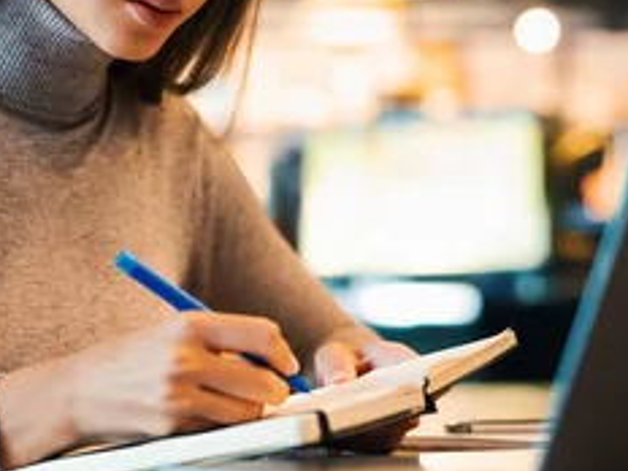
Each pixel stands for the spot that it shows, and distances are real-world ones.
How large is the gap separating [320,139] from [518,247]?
518 mm

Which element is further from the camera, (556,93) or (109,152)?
(556,93)

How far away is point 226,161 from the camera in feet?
5.63

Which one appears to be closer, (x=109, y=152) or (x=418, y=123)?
(x=109, y=152)

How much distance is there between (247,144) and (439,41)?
5.37 ft

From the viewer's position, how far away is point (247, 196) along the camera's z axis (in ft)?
5.65

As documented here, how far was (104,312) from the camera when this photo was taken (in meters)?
1.43

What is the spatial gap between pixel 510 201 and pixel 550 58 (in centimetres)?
1061

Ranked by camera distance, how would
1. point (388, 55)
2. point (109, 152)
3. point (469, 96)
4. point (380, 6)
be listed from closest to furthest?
point (109, 152) < point (380, 6) < point (388, 55) < point (469, 96)

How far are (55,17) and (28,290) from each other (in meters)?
0.23

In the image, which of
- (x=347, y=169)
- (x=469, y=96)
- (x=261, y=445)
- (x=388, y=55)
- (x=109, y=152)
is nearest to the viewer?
(x=261, y=445)

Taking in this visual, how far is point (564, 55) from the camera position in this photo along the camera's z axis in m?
14.7

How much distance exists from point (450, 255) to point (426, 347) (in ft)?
1.09

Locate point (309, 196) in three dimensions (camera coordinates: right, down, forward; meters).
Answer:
(-0.01, -0.09, 4.35)

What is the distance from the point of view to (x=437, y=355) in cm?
124

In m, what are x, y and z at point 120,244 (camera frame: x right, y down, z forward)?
(-0.15, 0.01, 1.47)

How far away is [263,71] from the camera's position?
1377 centimetres

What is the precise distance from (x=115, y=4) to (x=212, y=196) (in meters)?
0.32

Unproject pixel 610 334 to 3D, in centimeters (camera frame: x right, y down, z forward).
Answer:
(14, 5, 87)

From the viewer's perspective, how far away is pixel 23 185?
55.8 inches

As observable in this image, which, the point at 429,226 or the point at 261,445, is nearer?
the point at 261,445

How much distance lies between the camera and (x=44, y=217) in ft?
4.66

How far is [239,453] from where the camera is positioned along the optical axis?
92 centimetres
